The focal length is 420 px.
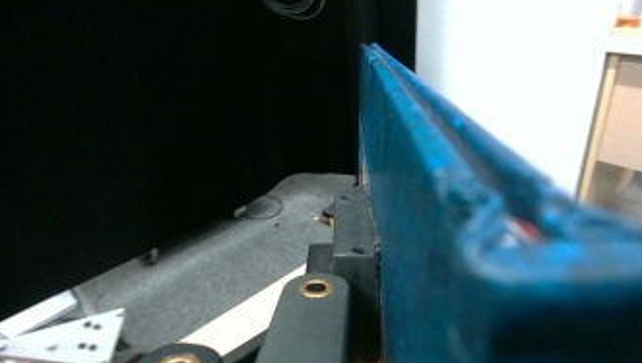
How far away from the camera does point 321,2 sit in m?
1.476

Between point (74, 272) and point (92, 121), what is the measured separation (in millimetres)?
508

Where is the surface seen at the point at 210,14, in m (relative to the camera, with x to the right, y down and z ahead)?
(-0.337, -0.513, 1.333)

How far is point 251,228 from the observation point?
1.817 meters

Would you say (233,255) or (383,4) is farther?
(233,255)

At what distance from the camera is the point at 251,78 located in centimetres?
151.6

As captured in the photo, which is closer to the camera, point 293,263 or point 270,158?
point 293,263

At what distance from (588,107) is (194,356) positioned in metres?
1.498

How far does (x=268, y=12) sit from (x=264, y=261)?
888 millimetres

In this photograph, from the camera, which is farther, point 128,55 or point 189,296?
point 189,296

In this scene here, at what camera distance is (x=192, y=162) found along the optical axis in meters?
1.514

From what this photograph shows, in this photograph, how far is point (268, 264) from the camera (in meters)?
1.590

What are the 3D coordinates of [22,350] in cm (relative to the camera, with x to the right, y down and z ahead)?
(-20.7, 11.8, 30.2)

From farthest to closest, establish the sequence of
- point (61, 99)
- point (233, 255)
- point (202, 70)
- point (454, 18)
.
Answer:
point (233, 255)
point (454, 18)
point (202, 70)
point (61, 99)

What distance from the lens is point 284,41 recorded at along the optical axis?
5.005 ft

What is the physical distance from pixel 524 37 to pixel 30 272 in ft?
5.576

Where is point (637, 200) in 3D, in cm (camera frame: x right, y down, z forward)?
(128.9, 7.8, 161.9)

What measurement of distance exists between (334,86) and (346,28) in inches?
9.34

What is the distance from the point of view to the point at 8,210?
3.917ft

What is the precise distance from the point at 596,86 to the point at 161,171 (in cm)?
140.9

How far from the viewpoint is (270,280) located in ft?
4.975

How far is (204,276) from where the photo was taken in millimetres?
1573

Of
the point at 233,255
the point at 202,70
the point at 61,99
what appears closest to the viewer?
the point at 61,99
